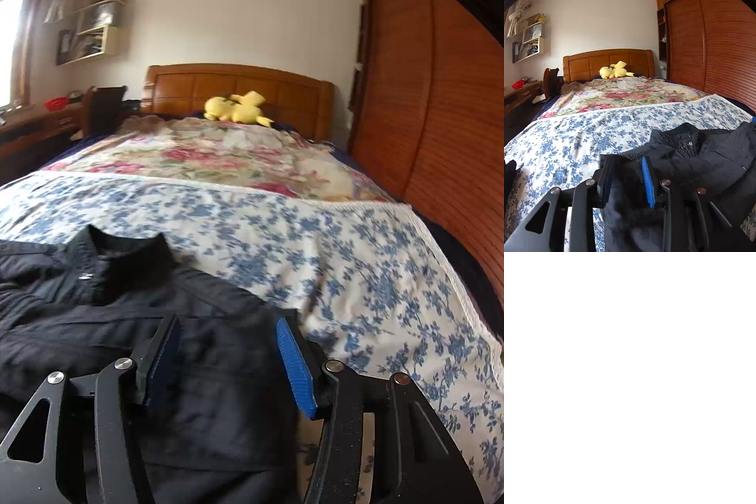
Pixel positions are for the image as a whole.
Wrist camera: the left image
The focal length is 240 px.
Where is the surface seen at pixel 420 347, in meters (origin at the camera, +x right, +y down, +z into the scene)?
(0.223, 0.120, 0.236)

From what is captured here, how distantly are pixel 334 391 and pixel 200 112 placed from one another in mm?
1717

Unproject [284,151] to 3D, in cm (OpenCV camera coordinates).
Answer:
(16.6, -49.2, 110.5)

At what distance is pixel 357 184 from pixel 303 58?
4.709 feet

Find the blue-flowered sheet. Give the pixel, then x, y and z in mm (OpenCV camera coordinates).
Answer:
[351, 264], at (173, 20, 389)

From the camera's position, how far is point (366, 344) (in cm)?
24.4

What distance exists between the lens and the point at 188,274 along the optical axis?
309 mm

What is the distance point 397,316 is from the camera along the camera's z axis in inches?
11.69

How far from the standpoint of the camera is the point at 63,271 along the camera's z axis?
0.832 feet

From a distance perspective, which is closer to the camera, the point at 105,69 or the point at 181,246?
the point at 181,246

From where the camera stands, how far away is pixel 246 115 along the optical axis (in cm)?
137.1

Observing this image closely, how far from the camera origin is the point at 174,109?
4.884ft

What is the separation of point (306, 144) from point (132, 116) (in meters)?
1.19

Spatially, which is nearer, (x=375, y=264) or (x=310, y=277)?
(x=310, y=277)

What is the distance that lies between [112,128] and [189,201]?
1.18 meters

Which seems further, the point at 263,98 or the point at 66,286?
the point at 263,98

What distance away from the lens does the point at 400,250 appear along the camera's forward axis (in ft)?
1.36

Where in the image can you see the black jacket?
(87, 310)

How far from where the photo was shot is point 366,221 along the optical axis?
1.623ft
